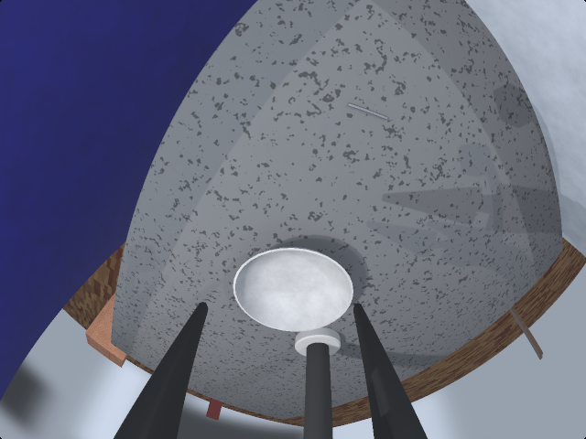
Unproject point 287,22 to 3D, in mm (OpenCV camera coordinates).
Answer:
(-5, -213, 180)

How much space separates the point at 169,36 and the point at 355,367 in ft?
2.978

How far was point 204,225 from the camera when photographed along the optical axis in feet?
0.984

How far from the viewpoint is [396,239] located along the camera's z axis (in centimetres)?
29.4

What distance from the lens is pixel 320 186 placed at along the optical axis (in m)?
0.266

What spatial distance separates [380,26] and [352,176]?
0.609 feet

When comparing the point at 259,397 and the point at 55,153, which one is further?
the point at 259,397

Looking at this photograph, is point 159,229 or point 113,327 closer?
point 159,229

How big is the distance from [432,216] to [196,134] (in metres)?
0.326

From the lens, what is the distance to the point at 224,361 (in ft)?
1.594

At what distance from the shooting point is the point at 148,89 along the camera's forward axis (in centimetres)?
43.3

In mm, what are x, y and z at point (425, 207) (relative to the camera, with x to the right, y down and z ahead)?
(178, -17, 269)

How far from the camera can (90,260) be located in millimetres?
628

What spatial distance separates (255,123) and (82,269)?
2.929 ft

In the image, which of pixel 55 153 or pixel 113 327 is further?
pixel 113 327

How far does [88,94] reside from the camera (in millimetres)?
257

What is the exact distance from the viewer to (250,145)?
0.248 m
